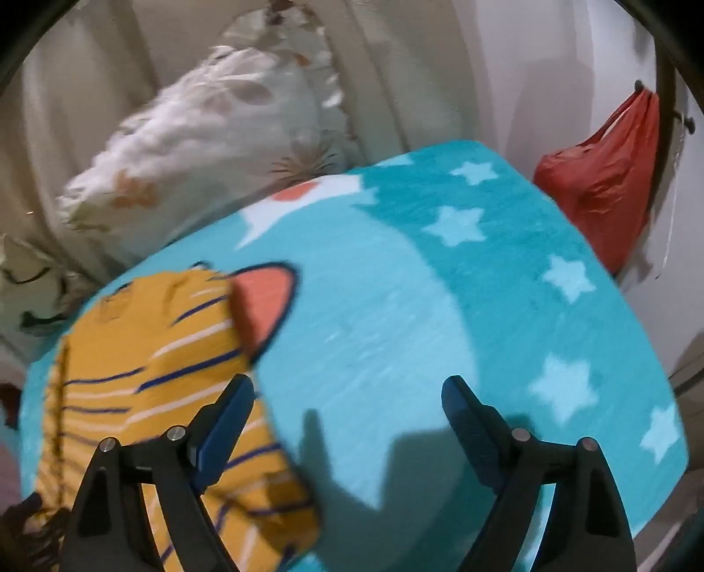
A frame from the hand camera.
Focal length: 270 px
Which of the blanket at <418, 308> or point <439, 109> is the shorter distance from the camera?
the blanket at <418, 308>

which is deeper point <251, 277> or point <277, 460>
point <251, 277>

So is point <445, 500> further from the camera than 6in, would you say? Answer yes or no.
no

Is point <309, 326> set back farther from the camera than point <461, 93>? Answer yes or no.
no

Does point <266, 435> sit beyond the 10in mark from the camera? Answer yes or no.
no

